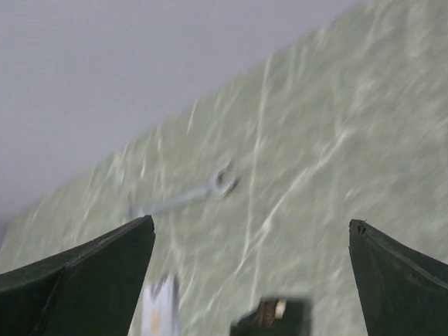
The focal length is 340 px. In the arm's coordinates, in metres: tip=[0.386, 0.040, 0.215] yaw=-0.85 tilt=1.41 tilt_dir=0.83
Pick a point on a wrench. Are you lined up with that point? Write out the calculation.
Wrench: pixel (218, 187)
Spot straight below the gripper: (382, 298)
Gap right in the picture ~ -0.194 m
Gap up in the picture ~ 0.165 m
Picture right, in the arm's axes = (cos(yaw), sin(yaw)) = (cos(-0.85), sin(-0.85)) = (0.660, -0.751)
Picture up, in the arm's axes = (-sin(yaw), cos(yaw)) = (0.751, 0.660)
Move = gap right * picture right + gap up * picture up = -0.194 * (0.660, -0.751) + 0.165 * (0.751, 0.660) = (-0.004, 0.255) m
Target = tip + move = (0.386, 0.040) + (-0.004, 0.255) = (0.382, 0.295) m
Distance to move = sqrt((-0.004)**2 + 0.255**2) = 0.255 m
Lined up (within 0.02 m)? 0.255 >= 0.02, so no
